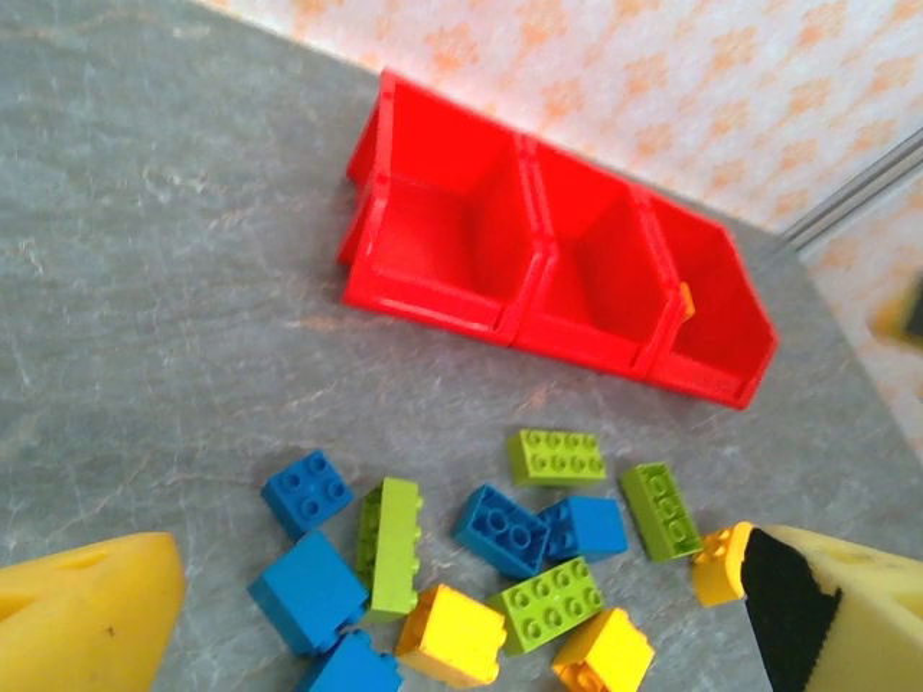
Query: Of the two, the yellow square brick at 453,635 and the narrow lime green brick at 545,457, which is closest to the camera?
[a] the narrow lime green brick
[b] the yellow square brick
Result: [b] the yellow square brick
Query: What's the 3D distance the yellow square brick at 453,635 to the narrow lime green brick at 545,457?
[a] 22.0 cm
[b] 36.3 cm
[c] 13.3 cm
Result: [c] 13.3 cm
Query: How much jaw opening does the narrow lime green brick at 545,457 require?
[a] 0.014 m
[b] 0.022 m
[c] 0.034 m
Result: [c] 0.034 m
